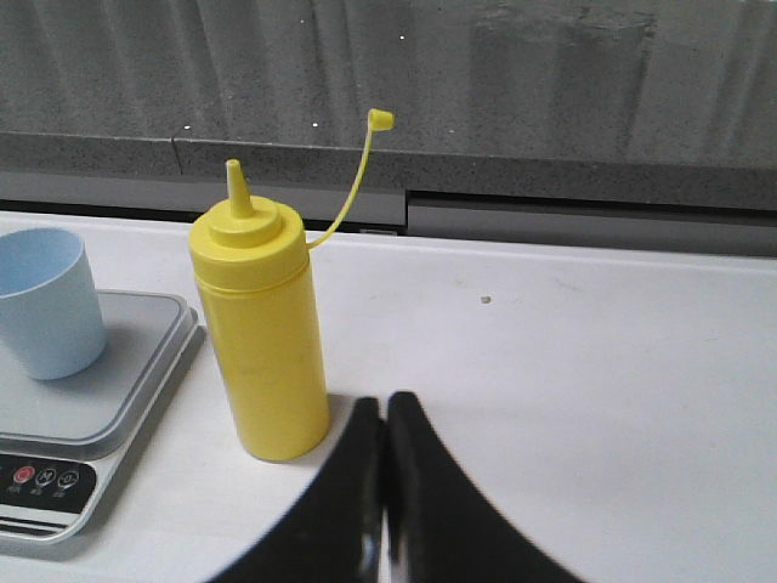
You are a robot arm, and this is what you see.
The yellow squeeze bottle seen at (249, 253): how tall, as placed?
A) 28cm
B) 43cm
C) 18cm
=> C
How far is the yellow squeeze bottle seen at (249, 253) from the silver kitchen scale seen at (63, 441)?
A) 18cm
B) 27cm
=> A
